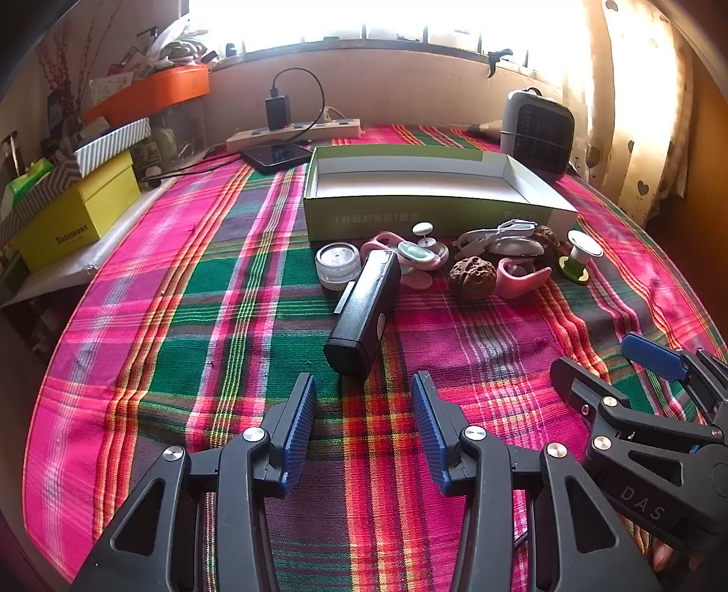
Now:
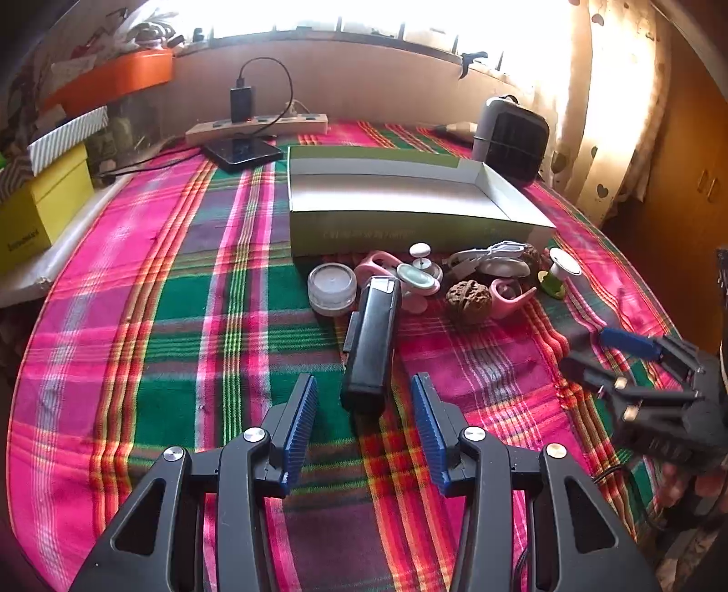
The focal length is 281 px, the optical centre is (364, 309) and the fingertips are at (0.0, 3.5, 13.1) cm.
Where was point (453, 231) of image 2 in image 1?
[467, 214]
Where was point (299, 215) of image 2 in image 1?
[312, 202]
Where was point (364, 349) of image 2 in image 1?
[350, 311]
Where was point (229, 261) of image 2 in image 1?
[254, 246]
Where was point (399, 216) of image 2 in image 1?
[409, 199]
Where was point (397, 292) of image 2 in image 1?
[392, 263]
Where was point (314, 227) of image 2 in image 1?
[327, 212]
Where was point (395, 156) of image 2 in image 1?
[420, 152]
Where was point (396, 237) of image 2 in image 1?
[406, 220]
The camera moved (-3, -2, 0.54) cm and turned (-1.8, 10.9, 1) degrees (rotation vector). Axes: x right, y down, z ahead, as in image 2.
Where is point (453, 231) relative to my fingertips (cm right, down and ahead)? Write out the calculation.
Same point in image 1: (467, 214)
Lens distortion: small
Corrected for the turn = (467, 214) rotated by (1.8, -10.9, -1) degrees = (409, 208)
Shift in x = 409 - 453 = -44 px
Pixels from centre = 409 - 364 = 45 px
Depth = (focal length · move right - pixels from centre · move ahead) / shift = (281 · (-3) - 45 · 0.54) / (-44) = (-843 - 24.3) / (-44) = -867.3 / (-44) = 19.7 cm
Right of the camera ≈ 6.7 cm
Down from the camera ≈ -5.9 cm
From the fingertips = (right, down, depth) - fingertips = (6.7, -5.9, 19.7) - (0.0, 3.5, 13.1) = (6.7, -9.4, 6.6) cm
Between the fingers? no
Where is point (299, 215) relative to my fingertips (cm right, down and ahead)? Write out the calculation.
Same point in image 1: (312, 202)
Lens distortion: small
Corrected for the turn = (312, 202) rotated by (1.8, -10.9, -1) degrees = (251, 187)
Shift in x = 251 - 299 = -48 px
Pixels from centre = 251 - 364 = -113 px
Depth = (focal length · move right - pixels from centre · move ahead) / shift = (281 · (-3) - (-113) · 0.54) / (-48) = (-843 - (-61.02)) / (-48) = -781.98 / (-48) = 16.3 cm
Right of the camera ≈ -4.0 cm
Down from the camera ≈ -5.8 cm
From the fingertips = (right, down, depth) - fingertips = (-4.0, -5.8, 16.3) - (0.0, 3.5, 13.1) = (-4.0, -9.3, 3.2) cm
Between the fingers? no
